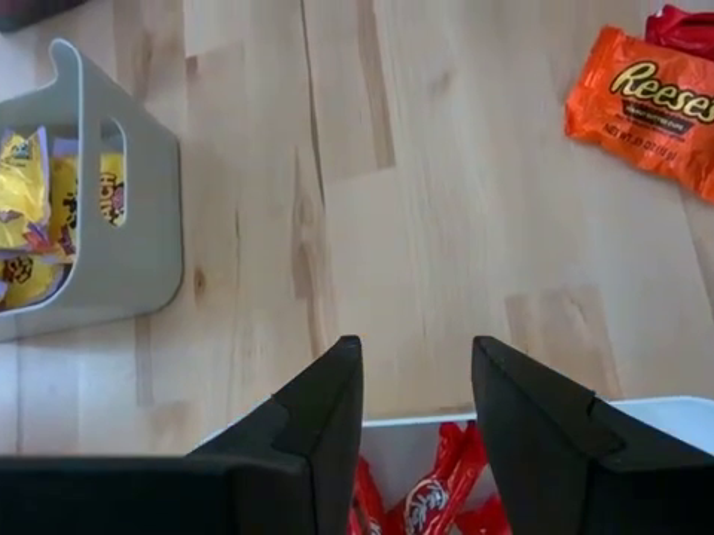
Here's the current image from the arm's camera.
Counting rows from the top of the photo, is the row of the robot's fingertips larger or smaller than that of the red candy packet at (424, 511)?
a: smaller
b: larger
a
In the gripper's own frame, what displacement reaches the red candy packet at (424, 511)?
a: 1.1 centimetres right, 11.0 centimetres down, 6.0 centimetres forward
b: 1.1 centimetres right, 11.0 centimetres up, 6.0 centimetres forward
a
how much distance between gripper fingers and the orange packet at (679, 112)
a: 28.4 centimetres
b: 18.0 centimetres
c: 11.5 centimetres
b
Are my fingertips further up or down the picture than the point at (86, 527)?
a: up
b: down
a
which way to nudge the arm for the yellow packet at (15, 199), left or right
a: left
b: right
a
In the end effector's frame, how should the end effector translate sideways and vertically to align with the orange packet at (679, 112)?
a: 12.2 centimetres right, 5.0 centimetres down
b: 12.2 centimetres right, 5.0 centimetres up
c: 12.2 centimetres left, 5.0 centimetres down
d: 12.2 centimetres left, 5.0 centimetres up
b
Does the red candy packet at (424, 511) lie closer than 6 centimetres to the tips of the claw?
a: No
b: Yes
a
